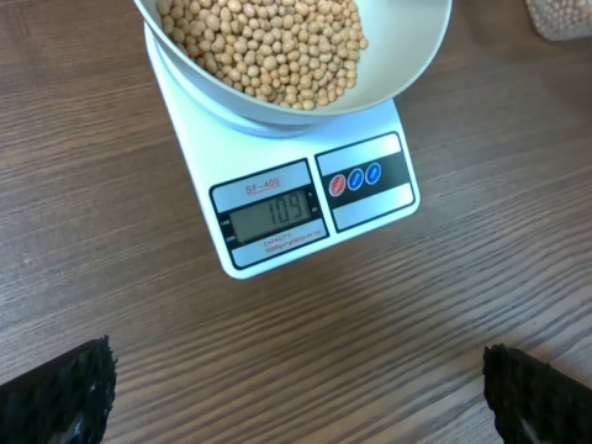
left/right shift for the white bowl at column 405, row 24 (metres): right by 0.056
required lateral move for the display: left
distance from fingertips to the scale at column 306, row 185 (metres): 0.180
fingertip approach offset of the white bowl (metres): 0.191
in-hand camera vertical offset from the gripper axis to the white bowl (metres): up by 0.074
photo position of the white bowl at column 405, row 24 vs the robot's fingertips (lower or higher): higher
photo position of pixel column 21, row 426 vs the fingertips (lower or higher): lower
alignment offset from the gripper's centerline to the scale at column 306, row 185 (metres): left by 0.002, down by 0.023
